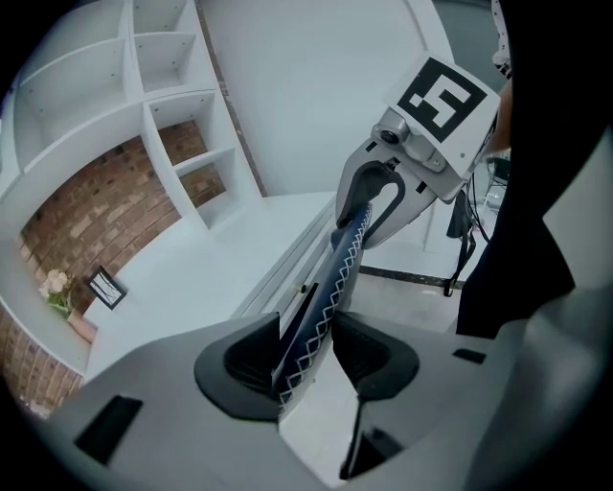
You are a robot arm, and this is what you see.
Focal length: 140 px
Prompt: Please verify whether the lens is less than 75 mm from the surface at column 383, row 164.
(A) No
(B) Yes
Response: (A)

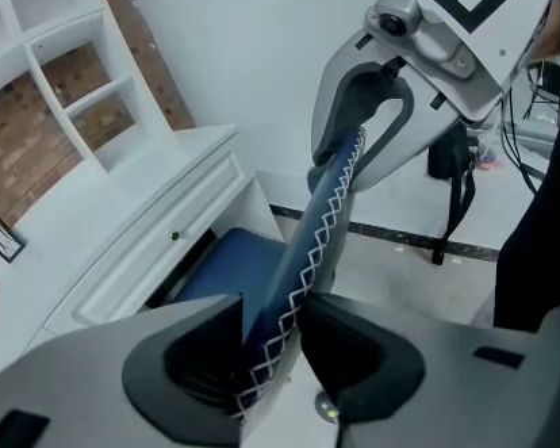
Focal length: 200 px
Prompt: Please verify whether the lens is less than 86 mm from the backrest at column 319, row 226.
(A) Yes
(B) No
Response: (B)

